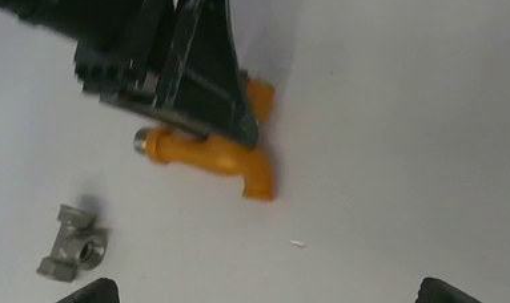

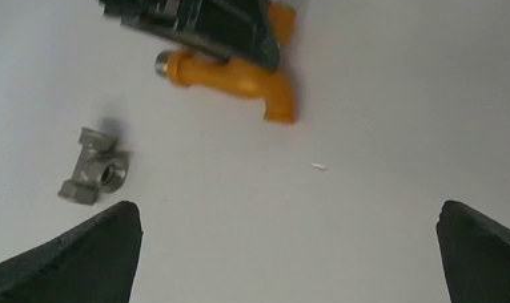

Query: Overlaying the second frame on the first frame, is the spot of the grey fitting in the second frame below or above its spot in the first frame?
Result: above
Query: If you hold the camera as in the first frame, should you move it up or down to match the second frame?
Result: down
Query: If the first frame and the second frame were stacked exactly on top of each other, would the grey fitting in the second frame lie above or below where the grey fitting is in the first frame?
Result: above
